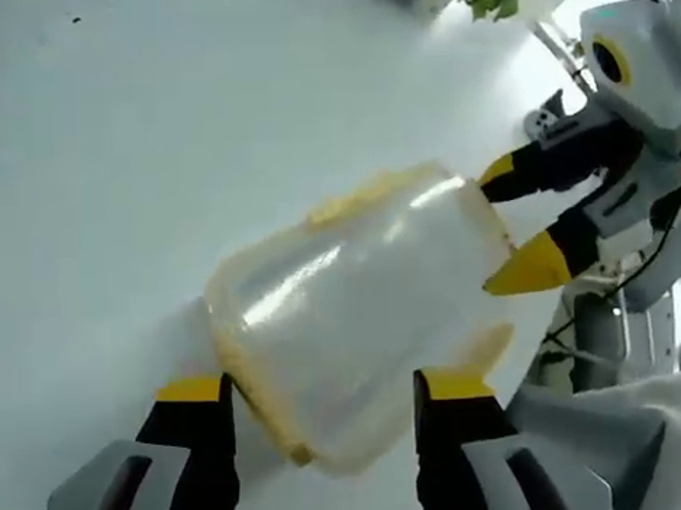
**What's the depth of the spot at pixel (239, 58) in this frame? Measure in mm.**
233 mm

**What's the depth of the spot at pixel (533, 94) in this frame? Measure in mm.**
548 mm

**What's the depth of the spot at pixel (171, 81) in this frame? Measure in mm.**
198 mm

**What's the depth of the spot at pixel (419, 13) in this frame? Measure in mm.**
425 mm

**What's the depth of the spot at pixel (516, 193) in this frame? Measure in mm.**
183 mm

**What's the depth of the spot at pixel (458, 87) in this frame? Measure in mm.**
375 mm

